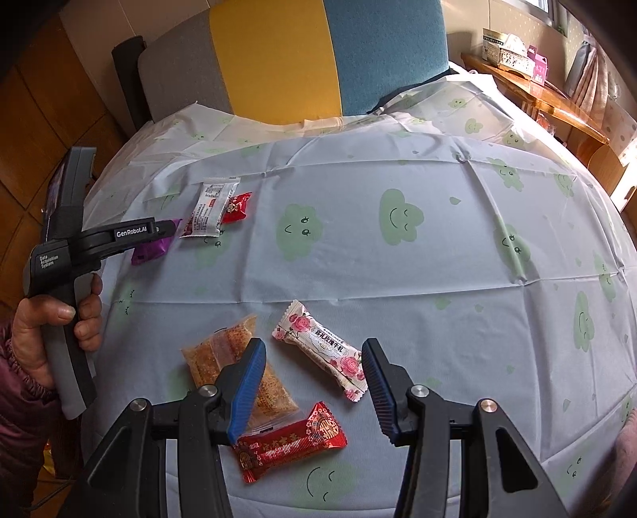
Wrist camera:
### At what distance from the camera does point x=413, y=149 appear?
Its depth is about 26.2 cm.

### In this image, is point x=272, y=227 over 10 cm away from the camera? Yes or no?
Yes

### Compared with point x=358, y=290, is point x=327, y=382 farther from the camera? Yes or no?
No

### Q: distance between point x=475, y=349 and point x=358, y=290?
Roughly 10.8 cm.

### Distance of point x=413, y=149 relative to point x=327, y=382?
28.3 cm

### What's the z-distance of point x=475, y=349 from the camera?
I'd estimate 15.3 cm.

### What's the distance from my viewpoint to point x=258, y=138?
59.8 cm from the camera.

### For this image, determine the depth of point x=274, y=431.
Somewhere near 14.2 cm.

